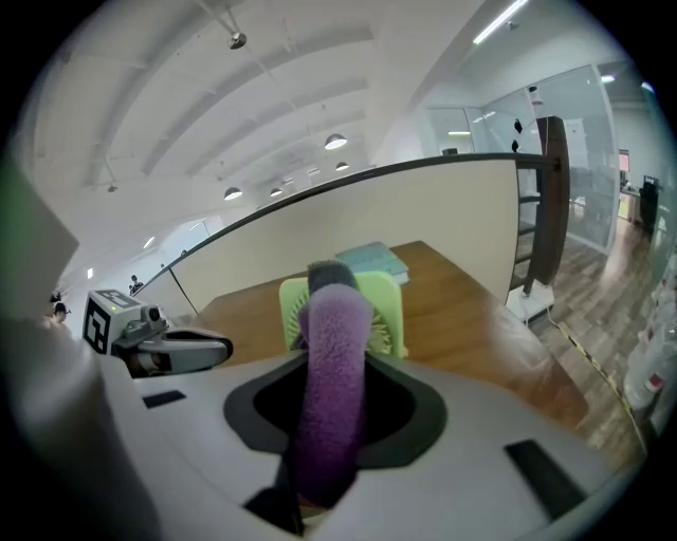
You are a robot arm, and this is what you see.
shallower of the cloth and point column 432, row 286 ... The cloth
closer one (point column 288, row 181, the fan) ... The fan
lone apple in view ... False
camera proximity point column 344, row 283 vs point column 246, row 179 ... Point column 344, row 283
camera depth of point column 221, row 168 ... 3554mm
